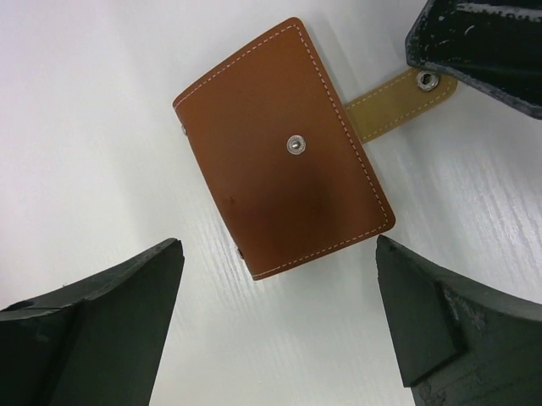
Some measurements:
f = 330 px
Ignoring sideways offset, the card holder at 289,173 is ahead of the fingertips along the approach axis by 0.03 m.
